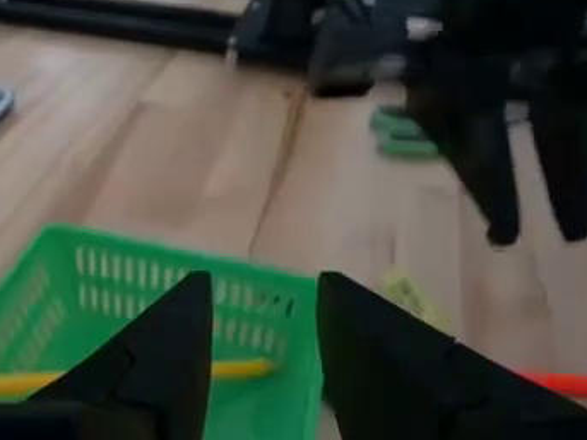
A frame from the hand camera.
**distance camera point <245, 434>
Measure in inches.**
10.2

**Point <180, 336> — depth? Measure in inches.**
3.0

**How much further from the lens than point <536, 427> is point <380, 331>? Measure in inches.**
1.3

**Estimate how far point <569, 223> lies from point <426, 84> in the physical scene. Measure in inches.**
3.3

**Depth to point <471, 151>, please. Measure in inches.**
9.7

